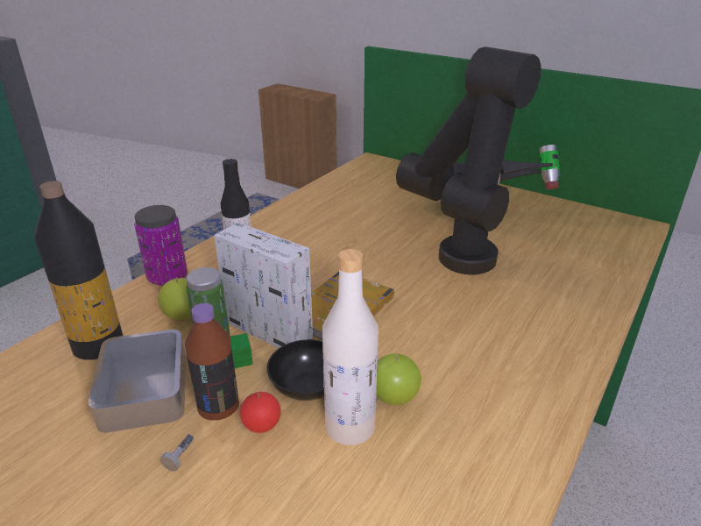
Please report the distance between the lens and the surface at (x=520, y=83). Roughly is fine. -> 104 cm
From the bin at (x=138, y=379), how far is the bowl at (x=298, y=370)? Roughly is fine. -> 26 cm
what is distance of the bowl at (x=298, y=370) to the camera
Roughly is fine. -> 95 cm
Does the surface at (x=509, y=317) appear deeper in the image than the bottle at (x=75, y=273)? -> yes
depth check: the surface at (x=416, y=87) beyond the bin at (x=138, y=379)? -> yes
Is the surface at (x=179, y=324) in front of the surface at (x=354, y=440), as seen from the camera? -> no
